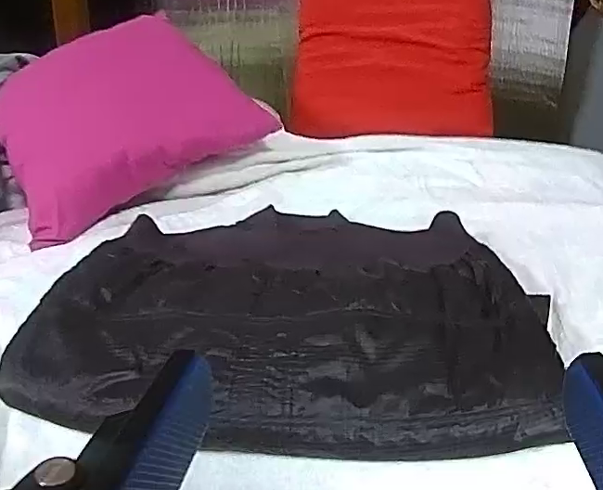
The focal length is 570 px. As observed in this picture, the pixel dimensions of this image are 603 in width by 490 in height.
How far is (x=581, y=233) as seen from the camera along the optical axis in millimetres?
694

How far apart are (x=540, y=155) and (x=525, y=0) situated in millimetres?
397

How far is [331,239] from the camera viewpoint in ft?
2.23

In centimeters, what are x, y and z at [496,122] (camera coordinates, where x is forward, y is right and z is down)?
(122.4, 44.2, -27.9)

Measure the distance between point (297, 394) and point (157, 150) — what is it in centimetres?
45.1

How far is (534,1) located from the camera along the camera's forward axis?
1.05m

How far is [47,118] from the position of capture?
77.9 centimetres

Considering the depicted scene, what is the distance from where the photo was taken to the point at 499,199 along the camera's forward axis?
2.557 feet

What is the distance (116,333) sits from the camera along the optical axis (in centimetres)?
52.0

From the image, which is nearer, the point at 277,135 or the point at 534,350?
the point at 534,350

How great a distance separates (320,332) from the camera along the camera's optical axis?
49.0 centimetres

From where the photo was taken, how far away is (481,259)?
589 mm

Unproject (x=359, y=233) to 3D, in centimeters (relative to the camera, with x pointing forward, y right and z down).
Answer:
(69.0, 7.0, -1.4)

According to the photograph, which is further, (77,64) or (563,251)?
(77,64)

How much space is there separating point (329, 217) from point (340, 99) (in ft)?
1.28

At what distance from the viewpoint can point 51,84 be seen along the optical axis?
805 mm

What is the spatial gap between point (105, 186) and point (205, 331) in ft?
1.14

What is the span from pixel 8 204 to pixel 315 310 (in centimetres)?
62.8

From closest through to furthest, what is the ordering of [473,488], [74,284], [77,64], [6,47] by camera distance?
[473,488]
[74,284]
[77,64]
[6,47]

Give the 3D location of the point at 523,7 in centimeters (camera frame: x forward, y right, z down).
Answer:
(106.7, 46.2, -50.2)

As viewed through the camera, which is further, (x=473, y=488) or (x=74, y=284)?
(x=74, y=284)

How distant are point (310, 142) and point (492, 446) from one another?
64.2cm

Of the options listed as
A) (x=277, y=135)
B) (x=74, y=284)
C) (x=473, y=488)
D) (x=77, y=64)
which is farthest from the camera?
(x=277, y=135)
